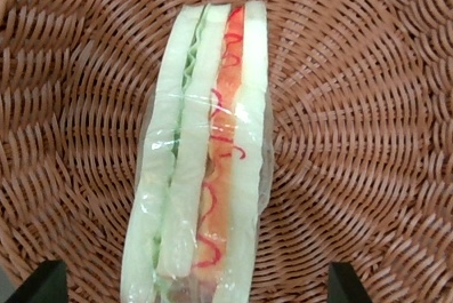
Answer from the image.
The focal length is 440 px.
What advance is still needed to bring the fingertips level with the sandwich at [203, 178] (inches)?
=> 0.6 inches.
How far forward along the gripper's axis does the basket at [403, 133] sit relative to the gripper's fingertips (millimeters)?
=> 100 millimeters.
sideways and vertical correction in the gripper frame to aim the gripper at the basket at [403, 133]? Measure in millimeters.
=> 112 millimeters right / 33 millimeters up.
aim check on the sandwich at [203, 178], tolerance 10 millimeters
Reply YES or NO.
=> NO.
